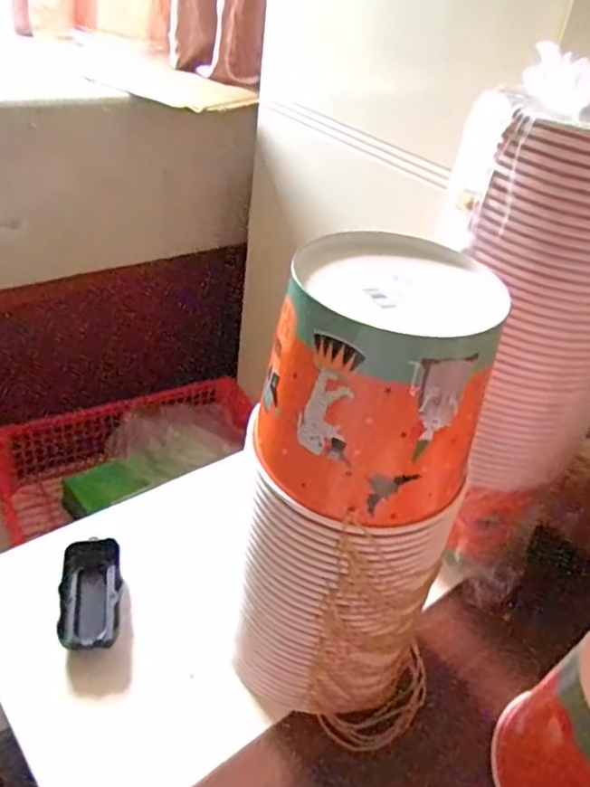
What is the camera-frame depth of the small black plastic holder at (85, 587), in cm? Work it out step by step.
Edges: (92, 538), (88, 650)
True span parallel to the image plane ≈ 9.9 cm
Span in pixels = √((92 - 88)² + (650 - 538)²) = 112 px
Focal length ≈ 630 px
Distance = focal length · true span / span in pixels = 630 · 9.9 / 112 = 55.7 cm
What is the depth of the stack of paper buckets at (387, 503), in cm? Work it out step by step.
Edges: (406, 234), (288, 710)
True span parallel to the image plane ≈ 36.0 cm
Span in pixels = √((406 - 288)² + (710 - 234)²) = 490 px
Distance = focal length · true span / span in pixels = 630 · 36.0 / 490 = 46.3 cm
